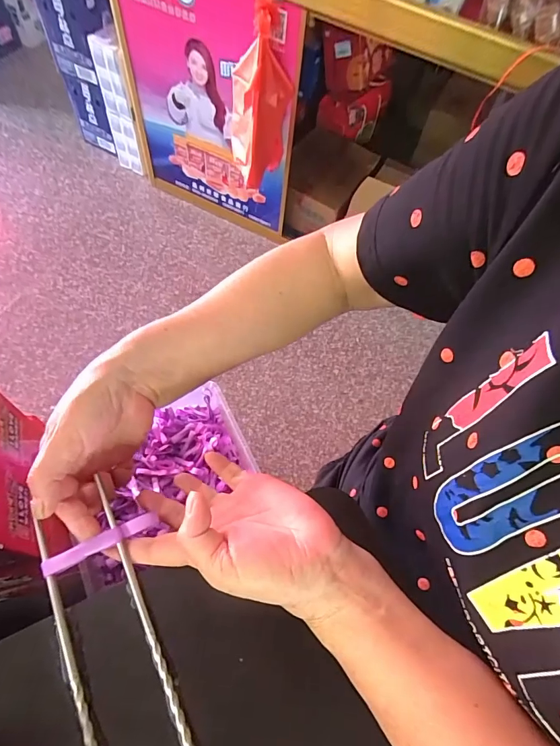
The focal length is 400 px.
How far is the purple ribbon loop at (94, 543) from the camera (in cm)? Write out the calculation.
Edges: (41, 572), (157, 516)
Actual span ≈ 8.9 cm
Span in the image = √((157 − 41)² + (572 − 516)²) = 129 px
Depth = focal length × actual span / span in the image = 400 × 8.9 / 129 = 27.6 cm
